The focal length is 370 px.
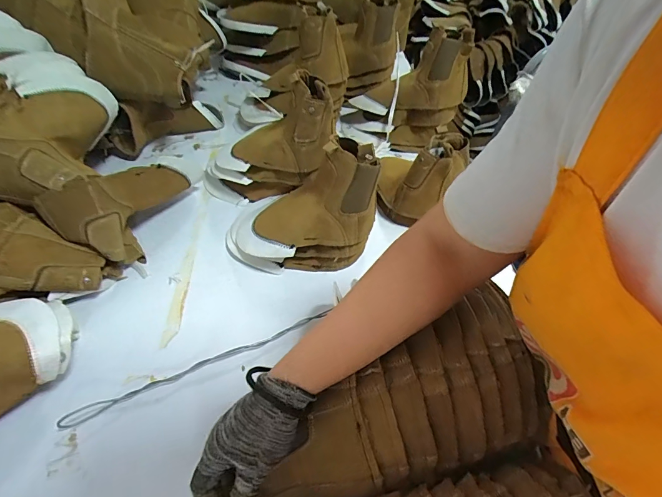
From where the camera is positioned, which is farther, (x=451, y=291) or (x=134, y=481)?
(x=134, y=481)

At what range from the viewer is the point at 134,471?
1.402ft

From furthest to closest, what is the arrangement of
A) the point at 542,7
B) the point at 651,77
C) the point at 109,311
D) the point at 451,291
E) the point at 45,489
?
1. the point at 542,7
2. the point at 109,311
3. the point at 45,489
4. the point at 451,291
5. the point at 651,77

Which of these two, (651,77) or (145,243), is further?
(145,243)

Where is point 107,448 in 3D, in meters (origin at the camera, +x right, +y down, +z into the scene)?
(-0.266, 0.239, 0.437)

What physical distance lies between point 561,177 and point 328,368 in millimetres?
245

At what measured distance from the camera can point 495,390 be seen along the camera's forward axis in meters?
0.351

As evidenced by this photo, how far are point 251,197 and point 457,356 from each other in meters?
0.500

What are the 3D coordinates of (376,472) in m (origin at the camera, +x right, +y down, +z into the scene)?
(0.042, 0.207, 0.338)

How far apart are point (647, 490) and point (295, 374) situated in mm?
250

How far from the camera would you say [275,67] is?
1.121 metres

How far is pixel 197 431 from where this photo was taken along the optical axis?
1.509ft

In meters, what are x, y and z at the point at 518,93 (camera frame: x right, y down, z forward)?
(0.696, -0.577, 1.364)

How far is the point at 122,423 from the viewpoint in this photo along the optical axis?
1.483ft

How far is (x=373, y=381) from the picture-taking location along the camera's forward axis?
0.359 meters

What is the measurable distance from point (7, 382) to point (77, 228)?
22.2cm

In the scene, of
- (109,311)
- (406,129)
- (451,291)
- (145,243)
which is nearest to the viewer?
(451,291)

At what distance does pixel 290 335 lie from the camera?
0.541 meters

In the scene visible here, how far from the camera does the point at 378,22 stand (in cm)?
89.8

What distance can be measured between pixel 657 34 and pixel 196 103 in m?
0.870

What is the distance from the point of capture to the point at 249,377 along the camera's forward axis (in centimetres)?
35.2

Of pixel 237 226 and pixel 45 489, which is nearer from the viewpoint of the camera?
pixel 45 489

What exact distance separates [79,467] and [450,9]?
84.30 inches
